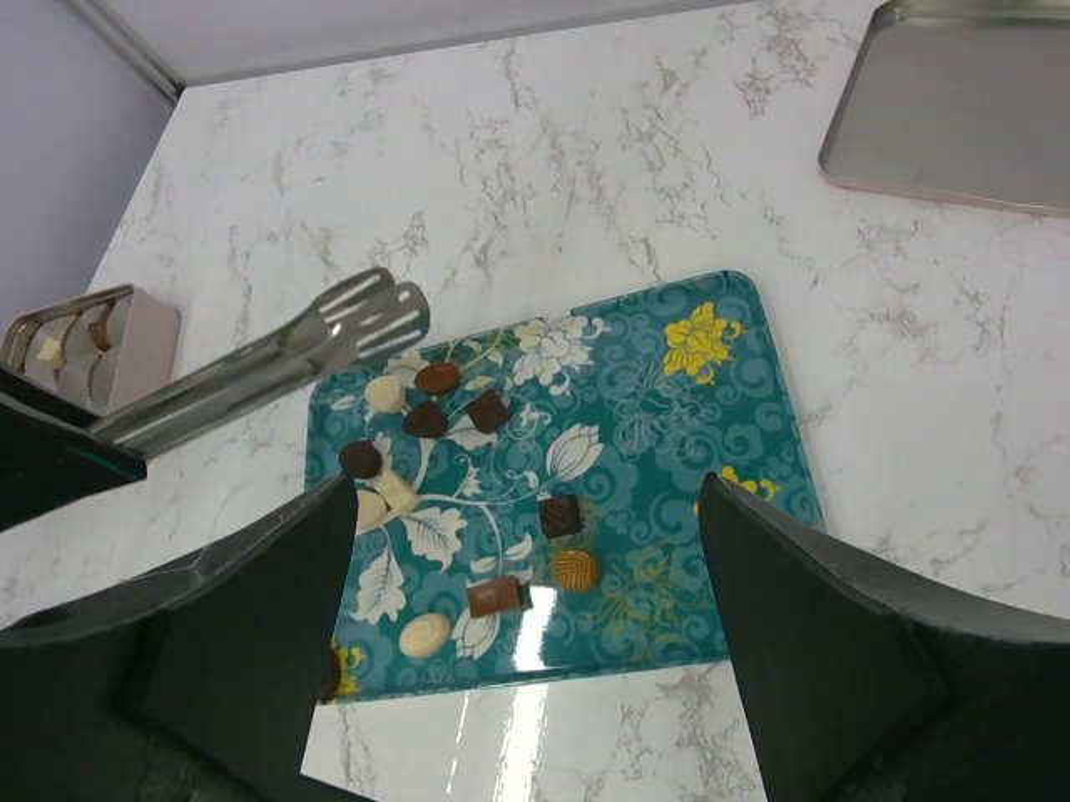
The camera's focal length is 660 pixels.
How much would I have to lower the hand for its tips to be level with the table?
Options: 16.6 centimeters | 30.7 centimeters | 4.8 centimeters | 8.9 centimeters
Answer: 30.7 centimeters
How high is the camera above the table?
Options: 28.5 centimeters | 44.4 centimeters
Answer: 44.4 centimeters
